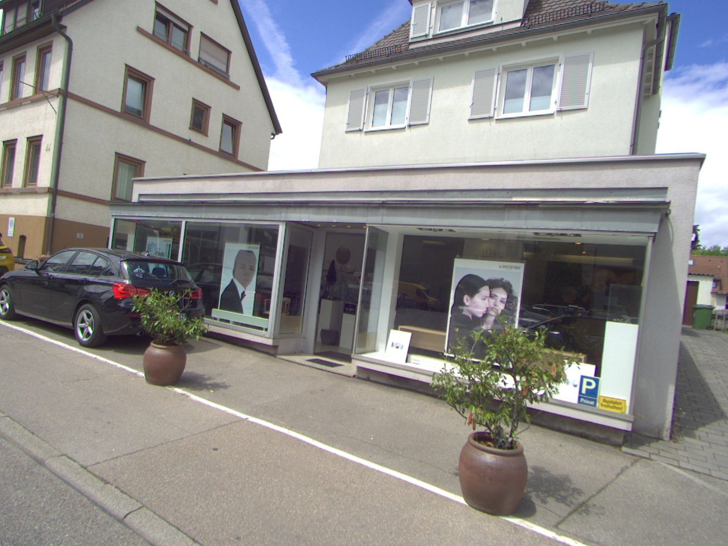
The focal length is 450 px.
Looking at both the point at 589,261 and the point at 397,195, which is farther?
the point at 589,261

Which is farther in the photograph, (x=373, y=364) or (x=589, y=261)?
(x=589, y=261)

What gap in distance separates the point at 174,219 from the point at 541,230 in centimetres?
677

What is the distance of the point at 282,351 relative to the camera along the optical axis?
7.47 meters

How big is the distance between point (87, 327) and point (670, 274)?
7.59 meters

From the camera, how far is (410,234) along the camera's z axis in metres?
7.06

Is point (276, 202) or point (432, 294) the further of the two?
point (432, 294)

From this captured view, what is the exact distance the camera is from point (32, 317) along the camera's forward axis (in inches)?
286

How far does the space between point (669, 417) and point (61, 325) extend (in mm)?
8572

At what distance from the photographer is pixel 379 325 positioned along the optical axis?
23.4 feet

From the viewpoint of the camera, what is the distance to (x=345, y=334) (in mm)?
9382

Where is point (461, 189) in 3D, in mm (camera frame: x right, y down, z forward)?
(1395, -1157, 6588)

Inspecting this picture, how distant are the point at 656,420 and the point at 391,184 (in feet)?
14.9

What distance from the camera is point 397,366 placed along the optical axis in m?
6.10

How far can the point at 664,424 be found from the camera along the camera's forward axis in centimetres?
516

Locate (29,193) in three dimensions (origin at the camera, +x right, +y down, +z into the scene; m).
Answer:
(-10.49, -2.41, 13.55)

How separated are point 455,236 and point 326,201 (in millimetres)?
2384

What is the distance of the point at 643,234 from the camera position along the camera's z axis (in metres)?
4.90

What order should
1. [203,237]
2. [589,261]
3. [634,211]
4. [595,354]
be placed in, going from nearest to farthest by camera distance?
[634,211], [595,354], [589,261], [203,237]

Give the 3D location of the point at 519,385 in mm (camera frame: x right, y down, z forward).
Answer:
(1924, 1346, 5657)

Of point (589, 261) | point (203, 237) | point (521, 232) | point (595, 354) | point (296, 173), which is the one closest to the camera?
point (521, 232)

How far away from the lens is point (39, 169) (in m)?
13.4

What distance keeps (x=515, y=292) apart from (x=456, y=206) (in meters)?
1.48
